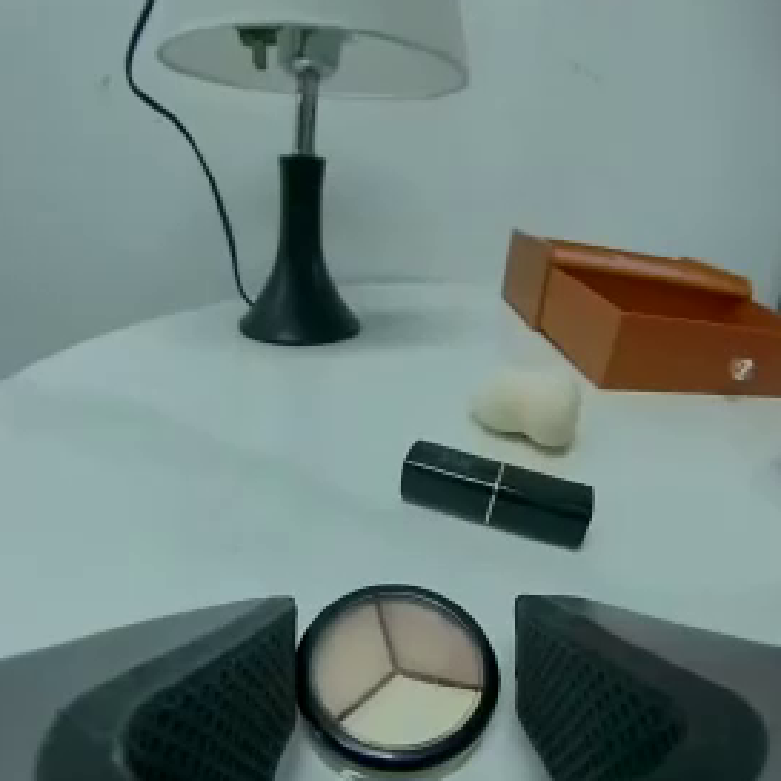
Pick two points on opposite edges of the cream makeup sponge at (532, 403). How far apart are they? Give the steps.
True size: about 5.0 cm
Edges: (481, 387), (577, 418)
Size in the image = sqrt((577 - 481)^2 + (418 - 387)^2) = 101 px
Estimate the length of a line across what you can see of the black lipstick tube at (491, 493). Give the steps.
True size: about 7.5 cm
Edges: (400, 468), (591, 521)
Size in the image = sqrt((591 - 400)^2 + (521 - 468)^2) = 198 px
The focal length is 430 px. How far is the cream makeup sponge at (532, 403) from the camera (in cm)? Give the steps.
Depth = focal length * true size / size in the image = 430 * 5.0 / 101 = 21.3 cm
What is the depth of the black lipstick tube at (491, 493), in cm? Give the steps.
Depth = focal length * true size / size in the image = 430 * 7.5 / 198 = 16.3 cm
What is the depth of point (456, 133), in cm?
48.0
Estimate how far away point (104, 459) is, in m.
0.17
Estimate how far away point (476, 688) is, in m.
0.09
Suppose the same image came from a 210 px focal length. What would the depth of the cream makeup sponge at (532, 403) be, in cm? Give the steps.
Depth = focal length * true size / size in the image = 210 * 5.0 / 101 = 10.4 cm
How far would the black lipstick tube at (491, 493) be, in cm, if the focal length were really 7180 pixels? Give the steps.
Depth = focal length * true size / size in the image = 7180 * 7.5 / 198 = 272.0 cm
